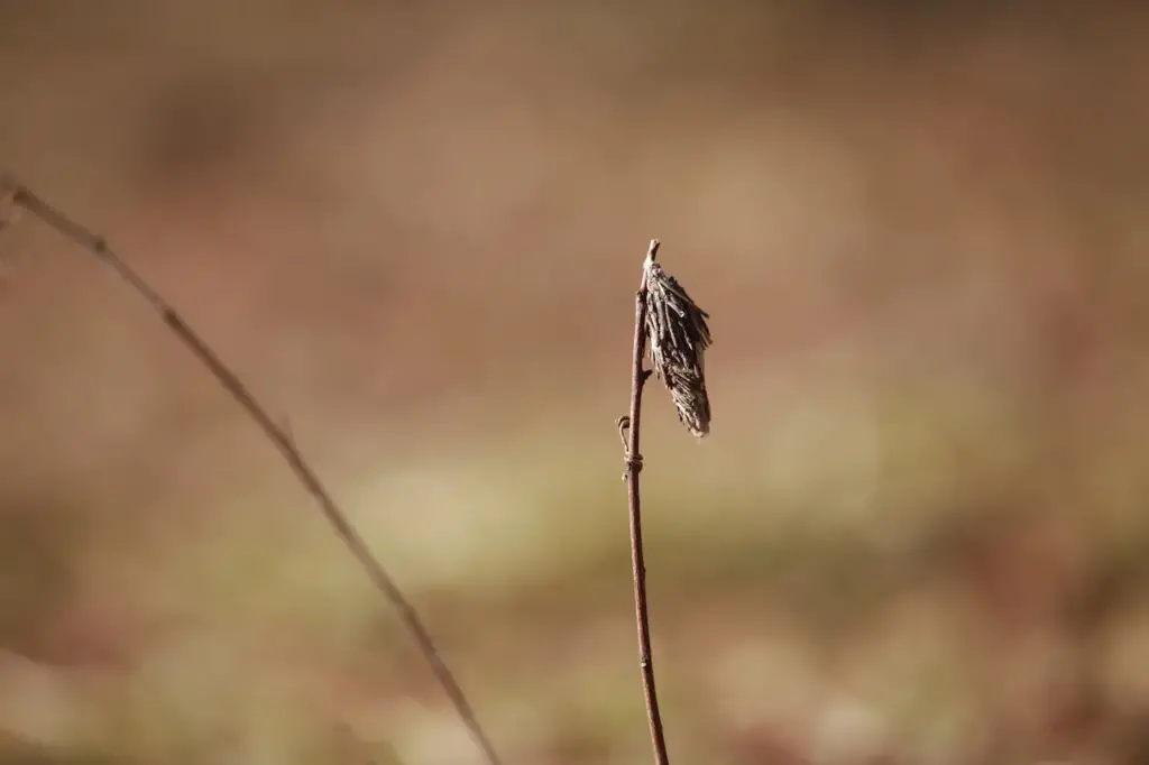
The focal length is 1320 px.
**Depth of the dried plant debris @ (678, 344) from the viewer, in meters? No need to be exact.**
About 0.27 m.

